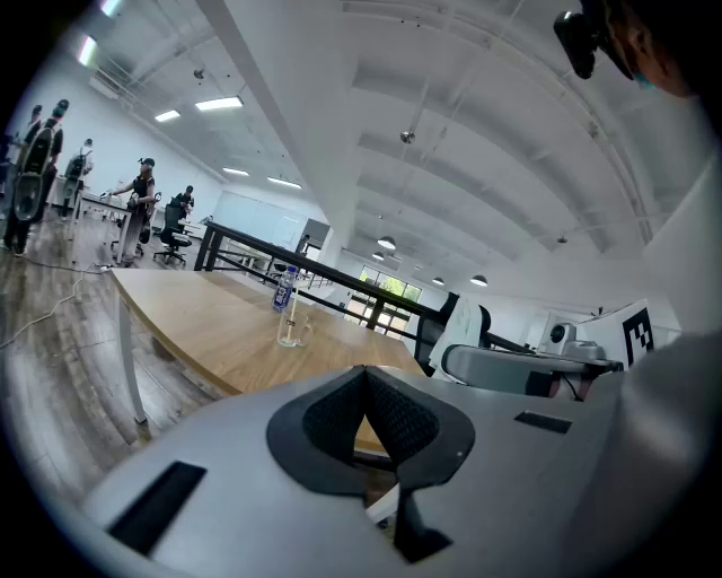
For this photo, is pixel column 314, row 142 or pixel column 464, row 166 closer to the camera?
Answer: pixel column 314, row 142
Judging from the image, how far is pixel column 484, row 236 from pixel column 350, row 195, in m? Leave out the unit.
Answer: 3.76
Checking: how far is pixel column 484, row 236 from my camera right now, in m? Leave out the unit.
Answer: 3.90
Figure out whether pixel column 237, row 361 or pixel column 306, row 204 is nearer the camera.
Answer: pixel column 237, row 361
